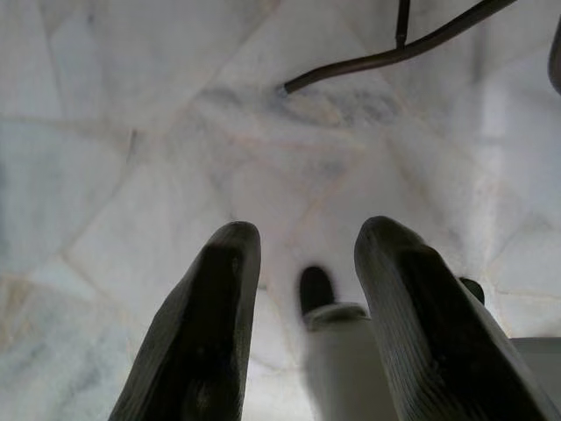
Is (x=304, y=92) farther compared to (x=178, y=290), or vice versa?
(x=304, y=92)

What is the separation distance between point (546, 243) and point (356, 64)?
47.6 cm

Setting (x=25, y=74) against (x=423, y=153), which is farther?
(x=25, y=74)

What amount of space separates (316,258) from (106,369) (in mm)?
448

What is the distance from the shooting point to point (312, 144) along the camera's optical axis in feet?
2.22

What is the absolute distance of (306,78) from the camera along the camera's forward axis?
2.024ft

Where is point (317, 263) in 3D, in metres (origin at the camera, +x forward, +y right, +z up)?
(0.655, 0.056, -0.096)

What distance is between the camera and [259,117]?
27.18 inches

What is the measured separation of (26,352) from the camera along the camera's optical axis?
67.1 cm

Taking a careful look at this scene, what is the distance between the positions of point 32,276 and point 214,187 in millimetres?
400

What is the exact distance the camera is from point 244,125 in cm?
69.0

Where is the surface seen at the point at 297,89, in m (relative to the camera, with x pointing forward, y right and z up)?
(0.691, 0.020, 0.238)

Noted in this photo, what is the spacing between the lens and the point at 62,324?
0.67 meters

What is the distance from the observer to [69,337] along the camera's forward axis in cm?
67.0

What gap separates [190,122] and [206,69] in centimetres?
11.4

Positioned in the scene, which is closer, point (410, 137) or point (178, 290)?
point (178, 290)

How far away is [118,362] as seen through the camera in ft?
2.17

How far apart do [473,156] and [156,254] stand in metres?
0.63

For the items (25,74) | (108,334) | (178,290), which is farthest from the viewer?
(25,74)

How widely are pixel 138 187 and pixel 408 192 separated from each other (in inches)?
20.49

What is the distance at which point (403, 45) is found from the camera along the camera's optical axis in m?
0.54

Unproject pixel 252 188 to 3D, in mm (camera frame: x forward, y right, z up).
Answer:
(677, -67, 44)

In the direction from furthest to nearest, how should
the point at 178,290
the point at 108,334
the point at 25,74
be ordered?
the point at 25,74 > the point at 108,334 > the point at 178,290
